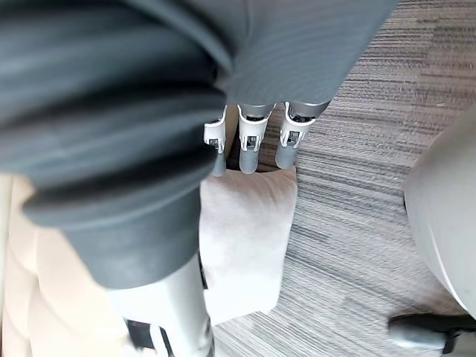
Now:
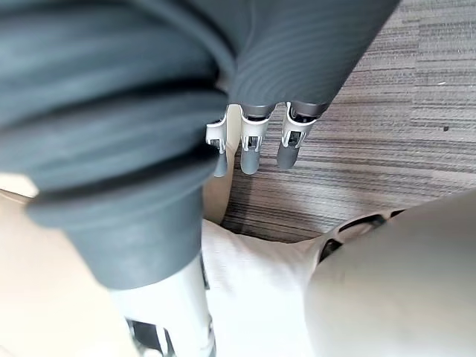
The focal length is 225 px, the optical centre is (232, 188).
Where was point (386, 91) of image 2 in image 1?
[379, 107]
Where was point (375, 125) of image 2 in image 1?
[360, 144]
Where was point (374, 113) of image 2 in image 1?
[361, 131]
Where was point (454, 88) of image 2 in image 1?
[453, 112]
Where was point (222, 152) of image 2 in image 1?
on the gripper
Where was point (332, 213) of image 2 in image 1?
[305, 222]
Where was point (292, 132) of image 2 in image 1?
on the gripper
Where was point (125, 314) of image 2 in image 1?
on the gripper
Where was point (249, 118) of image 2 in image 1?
on the gripper
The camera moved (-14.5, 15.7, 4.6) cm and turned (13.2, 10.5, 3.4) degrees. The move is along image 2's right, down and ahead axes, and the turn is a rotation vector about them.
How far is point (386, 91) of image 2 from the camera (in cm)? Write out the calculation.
In image 1: (379, 107)
Lens distortion: small
Without the rotation = (379, 107) rotated by (-13.2, -10.5, -3.4) degrees = (317, 160)
Parallax in x = 317 − 386 = -69 px
Pixels from centre = 317 − 232 = 85 px
Depth = (focal length × move right − pixels from centre × move ahead) ÷ parallax = (225 × (-14.5) − 85 × 4.6) ÷ (-69) = (-3262.5 − 391) ÷ (-69) = -3653.5 ÷ (-69) = 52.9 cm
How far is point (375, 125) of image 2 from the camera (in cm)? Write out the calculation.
In image 1: (360, 144)
Lens distortion: small
Without the rotation = (360, 144) rotated by (-13.2, -10.5, -3.4) degrees = (307, 192)
Parallax in x = 307 − 375 = -68 px
Pixels from centre = 307 − 232 = 75 px
Depth = (focal length × move right − pixels from centre × move ahead) ÷ parallax = (225 × (-14.5) − 75 × 4.6) ÷ (-68) = (-3262.5 − 345) ÷ (-68) = -3607.5 ÷ (-68) = 53.1 cm
